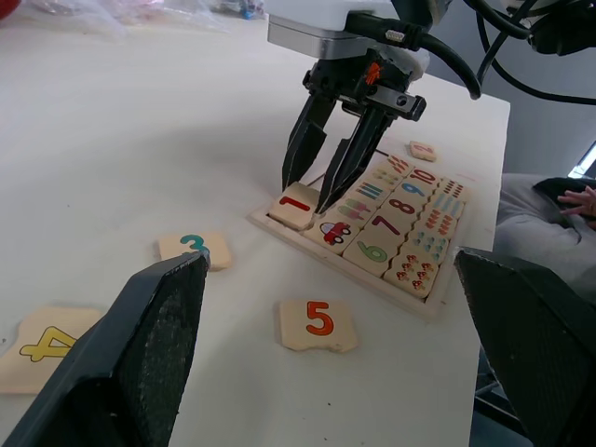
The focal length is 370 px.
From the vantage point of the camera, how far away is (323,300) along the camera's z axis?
19.8cm

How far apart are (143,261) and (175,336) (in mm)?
125

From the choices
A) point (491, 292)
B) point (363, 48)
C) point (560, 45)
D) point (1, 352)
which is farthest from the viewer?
point (560, 45)

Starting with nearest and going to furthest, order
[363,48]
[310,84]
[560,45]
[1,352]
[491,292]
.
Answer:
[491,292] < [1,352] < [363,48] < [310,84] < [560,45]

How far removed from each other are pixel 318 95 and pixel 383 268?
0.118 metres

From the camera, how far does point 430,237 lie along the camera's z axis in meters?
0.265

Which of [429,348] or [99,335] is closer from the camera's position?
[99,335]

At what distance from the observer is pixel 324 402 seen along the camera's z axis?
6.01 inches

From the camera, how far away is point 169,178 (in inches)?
9.97

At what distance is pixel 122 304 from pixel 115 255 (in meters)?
0.136

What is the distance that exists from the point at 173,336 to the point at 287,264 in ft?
0.458

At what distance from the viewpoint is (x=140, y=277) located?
0.246 feet

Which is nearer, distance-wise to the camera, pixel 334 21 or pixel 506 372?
pixel 506 372

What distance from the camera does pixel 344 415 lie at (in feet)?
0.494

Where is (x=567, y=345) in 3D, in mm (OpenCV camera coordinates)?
(46, 20, 62)

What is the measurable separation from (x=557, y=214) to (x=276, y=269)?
1011 millimetres

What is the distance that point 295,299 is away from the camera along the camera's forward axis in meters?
0.190

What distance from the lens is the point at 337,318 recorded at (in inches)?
7.32

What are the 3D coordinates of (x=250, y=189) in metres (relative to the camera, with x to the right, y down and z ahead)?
(-0.035, -0.026, 0.267)

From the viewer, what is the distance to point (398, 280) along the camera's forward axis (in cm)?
21.8

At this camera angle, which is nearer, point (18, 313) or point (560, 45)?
point (18, 313)

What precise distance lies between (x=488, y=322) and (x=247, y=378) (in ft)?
0.337

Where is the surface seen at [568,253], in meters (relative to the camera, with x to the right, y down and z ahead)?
(0.615, 0.064, 0.833)
